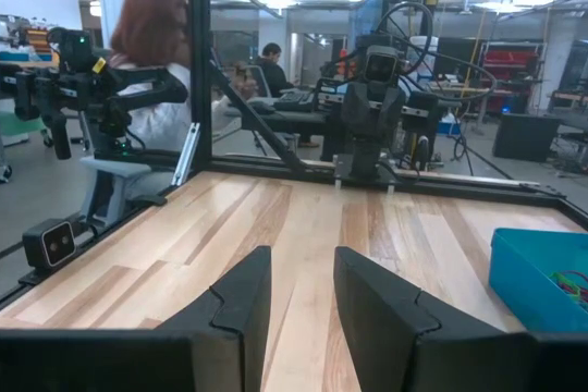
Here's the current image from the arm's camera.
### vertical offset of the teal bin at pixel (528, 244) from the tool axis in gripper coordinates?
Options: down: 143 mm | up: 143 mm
down: 143 mm

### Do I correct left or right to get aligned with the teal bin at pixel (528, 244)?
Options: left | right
right

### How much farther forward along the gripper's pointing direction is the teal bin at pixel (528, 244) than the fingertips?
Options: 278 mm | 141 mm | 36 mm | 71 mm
278 mm

